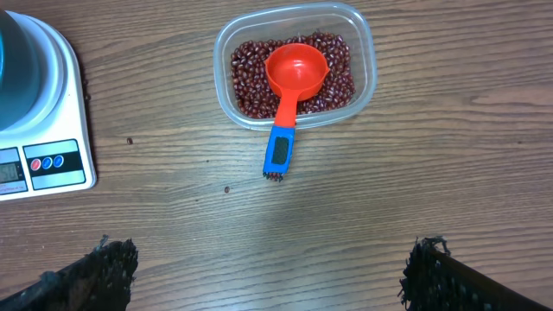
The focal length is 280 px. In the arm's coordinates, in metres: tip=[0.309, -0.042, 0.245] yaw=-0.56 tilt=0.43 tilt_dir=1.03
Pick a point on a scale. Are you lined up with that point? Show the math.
Scale: pixel (47, 167)
Spot straight below the gripper: (276, 182)
Error right in the picture ≈ -0.280 m
Error up in the picture ≈ 0.018 m
Picture right, in the arm's axes = (cos(yaw), sin(yaw)) = (cos(-0.56), sin(-0.56)) = (0.847, -0.531)
Picture up, in the arm's axes = (-sin(yaw), cos(yaw)) = (0.531, 0.847)
Move = error right * picture right + error up * picture up = -0.280 * (0.847, -0.531) + 0.018 * (0.531, 0.847) = (-0.228, 0.164) m
Goal = tip + move = (0.309, -0.042) + (-0.228, 0.164) = (0.081, 0.122) m
Distance to move = sqrt((-0.228)^2 + 0.164^2) = 0.281 m
Lined up (within 0.02 m)? 0.281 >= 0.02, so no
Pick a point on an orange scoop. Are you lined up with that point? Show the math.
Orange scoop: pixel (296, 66)
Spot straight below the gripper: (276, 182)
Error right in the picture ≈ 0.022 m
Error up in the picture ≈ 0.134 m
Picture right, in the arm's axes = (cos(yaw), sin(yaw)) = (cos(-0.56), sin(-0.56)) = (0.847, -0.531)
Picture up, in the arm's axes = (-sin(yaw), cos(yaw)) = (0.531, 0.847)
Move = error right * picture right + error up * picture up = 0.022 * (0.847, -0.531) + 0.134 * (0.531, 0.847) = (0.090, 0.102) m
Goal = tip + move = (0.309, -0.042) + (0.090, 0.102) = (0.399, 0.060) m
Distance to move = sqrt(0.090^2 + 0.102^2) = 0.136 m
Lined up (within 0.02 m)? 0.136 >= 0.02, so no
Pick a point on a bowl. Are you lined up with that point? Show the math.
Bowl: pixel (279, 22)
Spot straight below the gripper: (276, 182)
Error right in the picture ≈ 0.003 m
Error up in the picture ≈ 0.171 m
Picture right, in the arm's axes = (cos(yaw), sin(yaw)) = (cos(-0.56), sin(-0.56)) = (0.847, -0.531)
Picture up, in the arm's axes = (-sin(yaw), cos(yaw)) = (0.531, 0.847)
Move = error right * picture right + error up * picture up = 0.003 * (0.847, -0.531) + 0.171 * (0.531, 0.847) = (0.093, 0.143) m
Goal = tip + move = (0.309, -0.042) + (0.093, 0.143) = (0.402, 0.101) m
Distance to move = sqrt(0.093^2 + 0.143^2) = 0.171 m
Lined up (within 0.02 m)? 0.171 >= 0.02, so no
